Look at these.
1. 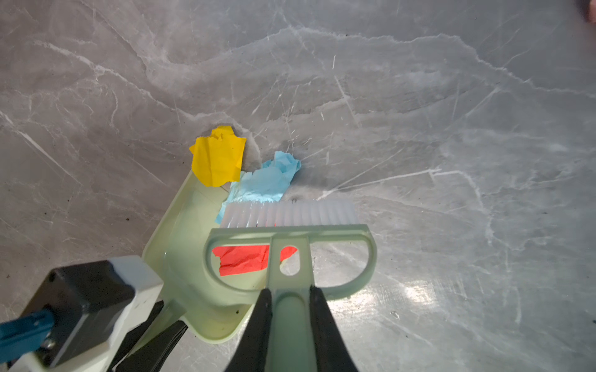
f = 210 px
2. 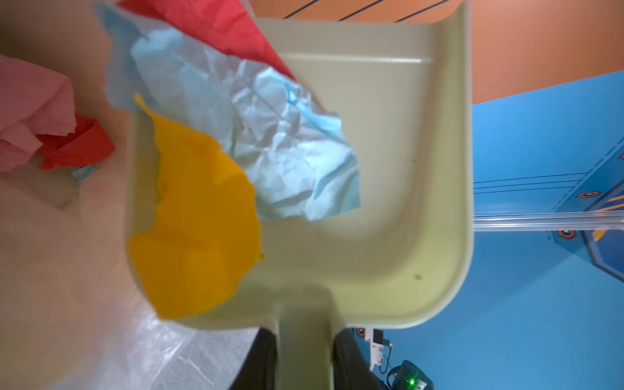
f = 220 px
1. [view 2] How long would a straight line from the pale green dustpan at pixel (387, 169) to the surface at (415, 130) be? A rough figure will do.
roughly 21 mm
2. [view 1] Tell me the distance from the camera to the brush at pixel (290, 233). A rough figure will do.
roughly 112 mm
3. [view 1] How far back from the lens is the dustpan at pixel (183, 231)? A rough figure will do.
roughly 230 mm
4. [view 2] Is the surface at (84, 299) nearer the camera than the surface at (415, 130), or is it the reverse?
the surface at (415, 130)
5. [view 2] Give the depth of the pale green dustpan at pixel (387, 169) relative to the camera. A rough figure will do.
roughly 96 mm
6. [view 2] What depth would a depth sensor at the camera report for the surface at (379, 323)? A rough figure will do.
roughly 85 mm
